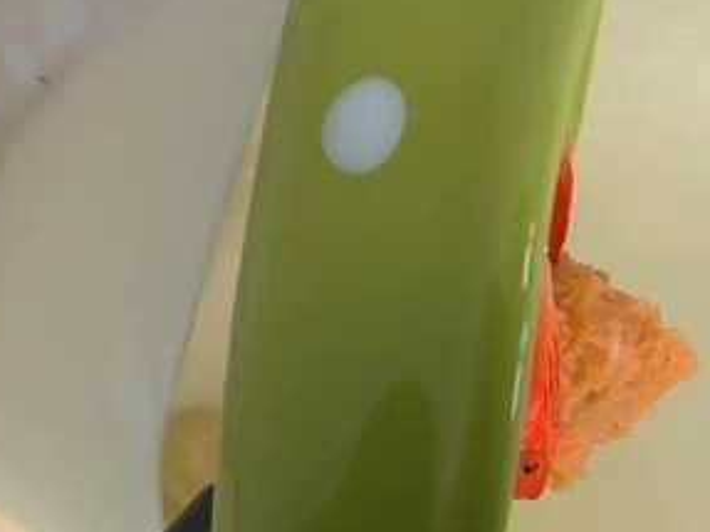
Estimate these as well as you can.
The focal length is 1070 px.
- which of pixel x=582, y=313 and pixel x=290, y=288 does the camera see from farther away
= pixel x=582, y=313
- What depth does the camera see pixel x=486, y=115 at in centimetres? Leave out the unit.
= 8.3
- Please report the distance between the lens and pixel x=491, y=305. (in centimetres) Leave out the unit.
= 8.3
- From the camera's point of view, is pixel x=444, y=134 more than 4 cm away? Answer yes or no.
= Yes
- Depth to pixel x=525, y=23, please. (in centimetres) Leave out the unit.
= 8.3
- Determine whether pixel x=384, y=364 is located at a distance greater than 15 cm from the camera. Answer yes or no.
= No
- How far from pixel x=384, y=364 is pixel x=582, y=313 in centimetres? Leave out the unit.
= 9.4
